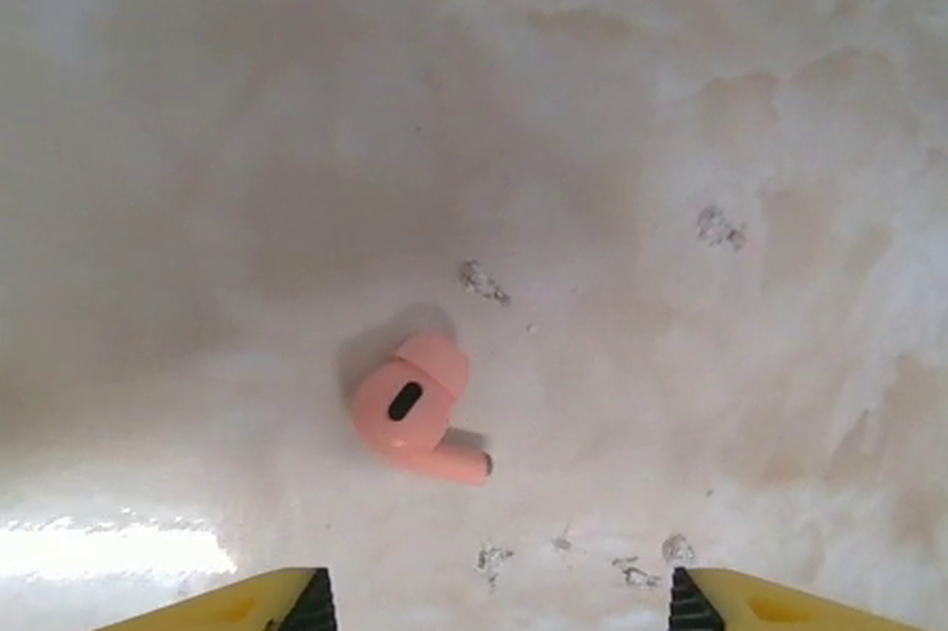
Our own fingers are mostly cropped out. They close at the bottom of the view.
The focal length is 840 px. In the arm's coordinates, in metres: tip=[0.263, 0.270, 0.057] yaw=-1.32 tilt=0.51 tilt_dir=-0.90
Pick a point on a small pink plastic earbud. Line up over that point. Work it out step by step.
Small pink plastic earbud: pixel (403, 403)
Going straight down, the gripper lands at: (366, 446)
Gap right in the image ≈ 0.005 m
Gap up in the image ≈ 0.007 m
Image right, in the arm's axes = (cos(yaw), sin(yaw)) = (cos(-1.32), sin(-1.32)) = (0.248, -0.969)
Image up, in the arm's axes = (-sin(yaw), cos(yaw)) = (0.969, 0.248)
Move = gap right × image right + gap up × image up = 0.005 × (0.248, -0.969) + 0.007 × (0.969, 0.248) = (0.008, -0.003) m
Target = tip + move = (0.263, 0.270) + (0.008, -0.003) = (0.271, 0.267) m
Length of the move = √(0.008² + (-0.003)²) = 0.009 m
Lined up before moving (within 0.02 m)? 0.009 < 0.02, so yes
